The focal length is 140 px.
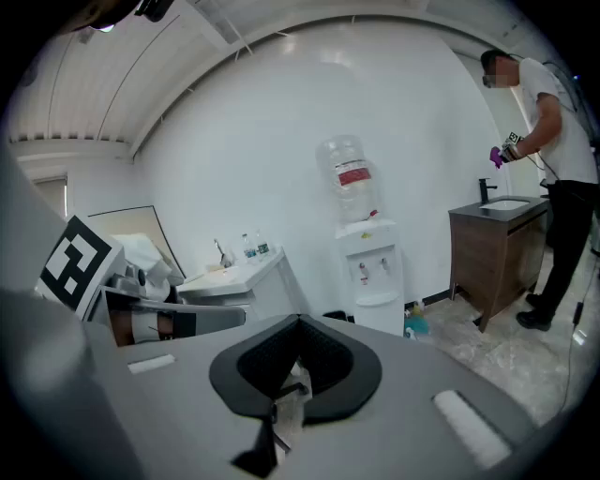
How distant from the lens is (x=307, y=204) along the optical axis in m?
0.886

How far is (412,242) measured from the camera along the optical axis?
0.811 metres

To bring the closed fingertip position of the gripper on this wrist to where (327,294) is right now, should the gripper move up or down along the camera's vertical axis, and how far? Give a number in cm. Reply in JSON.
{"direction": "down", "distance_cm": 35.1}

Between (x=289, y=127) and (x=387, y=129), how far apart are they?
2.070 feet

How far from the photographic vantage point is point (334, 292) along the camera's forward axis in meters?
1.004

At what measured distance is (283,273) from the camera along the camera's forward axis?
1.023 metres

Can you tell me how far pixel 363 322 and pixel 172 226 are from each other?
1.904 m

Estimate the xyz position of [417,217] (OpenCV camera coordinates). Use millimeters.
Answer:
(761, -158, 766)

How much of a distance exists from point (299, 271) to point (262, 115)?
1156 millimetres

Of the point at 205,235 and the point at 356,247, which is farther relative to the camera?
the point at 205,235

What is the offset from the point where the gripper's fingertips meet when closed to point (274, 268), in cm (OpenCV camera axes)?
(-16.7, 12.5, 79.5)

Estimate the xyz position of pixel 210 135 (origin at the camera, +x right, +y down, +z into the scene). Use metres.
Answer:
(-0.742, -0.868, 0.884)

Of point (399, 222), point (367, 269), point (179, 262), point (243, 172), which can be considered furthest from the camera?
point (179, 262)

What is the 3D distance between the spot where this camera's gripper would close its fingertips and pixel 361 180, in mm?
647

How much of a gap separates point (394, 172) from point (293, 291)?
1.083 meters

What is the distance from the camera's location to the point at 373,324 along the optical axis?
28.87 inches

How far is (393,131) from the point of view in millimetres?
664

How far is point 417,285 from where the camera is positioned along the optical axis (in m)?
0.870

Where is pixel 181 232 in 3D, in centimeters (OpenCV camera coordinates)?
(-120.4, -8.3, 117.9)

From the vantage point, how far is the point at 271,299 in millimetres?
787

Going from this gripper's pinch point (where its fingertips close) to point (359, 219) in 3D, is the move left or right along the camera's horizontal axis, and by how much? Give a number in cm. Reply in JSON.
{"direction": "right", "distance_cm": 28.9}

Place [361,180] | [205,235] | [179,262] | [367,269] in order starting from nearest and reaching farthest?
[361,180]
[367,269]
[205,235]
[179,262]

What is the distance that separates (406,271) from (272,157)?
121.5 centimetres

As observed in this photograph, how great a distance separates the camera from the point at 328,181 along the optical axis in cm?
66.3

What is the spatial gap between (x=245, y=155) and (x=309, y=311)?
1.301 m

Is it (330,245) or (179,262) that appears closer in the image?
(330,245)

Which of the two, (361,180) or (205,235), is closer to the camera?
(361,180)
